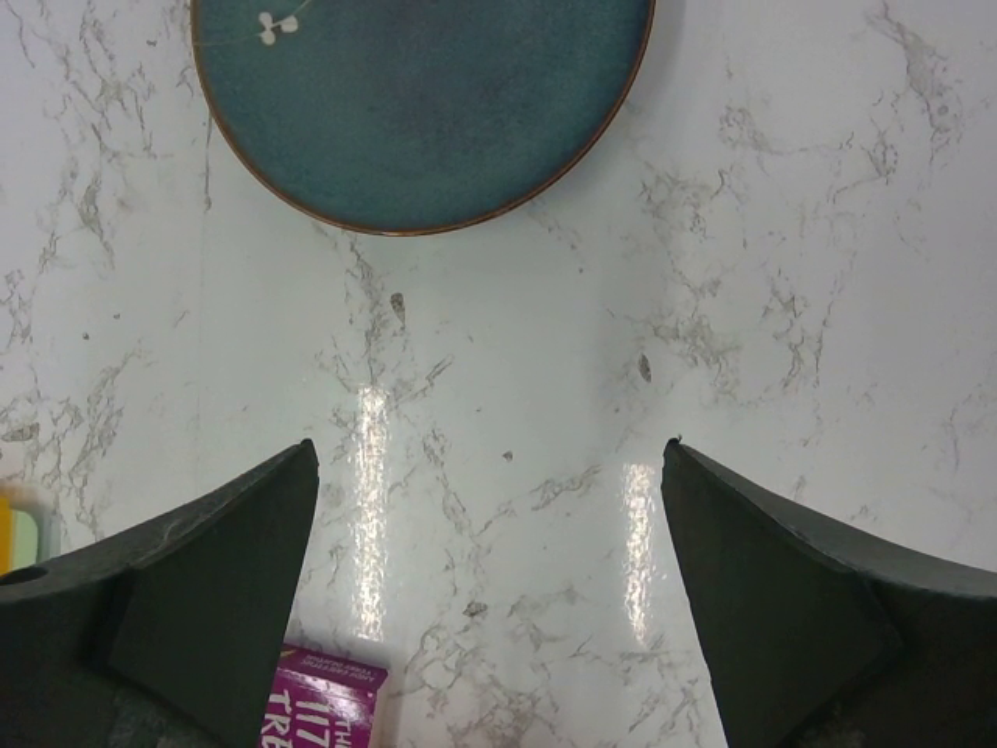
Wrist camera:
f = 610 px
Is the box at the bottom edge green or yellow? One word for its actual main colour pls Purple
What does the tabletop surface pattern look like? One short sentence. It has a marble look, with grey veins on white.
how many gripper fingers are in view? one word Two
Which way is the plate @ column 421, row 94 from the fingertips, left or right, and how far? The lateral shift required before the jaws line up with the plate @ column 421, row 94 is 3.2 cm left.
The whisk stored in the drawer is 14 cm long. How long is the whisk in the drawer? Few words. 14 cm long
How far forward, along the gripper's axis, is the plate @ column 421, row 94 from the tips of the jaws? Ignoring sideways offset, the plate @ column 421, row 94 is ahead of the fingertips along the gripper's pointing direction by 21.1 cm.
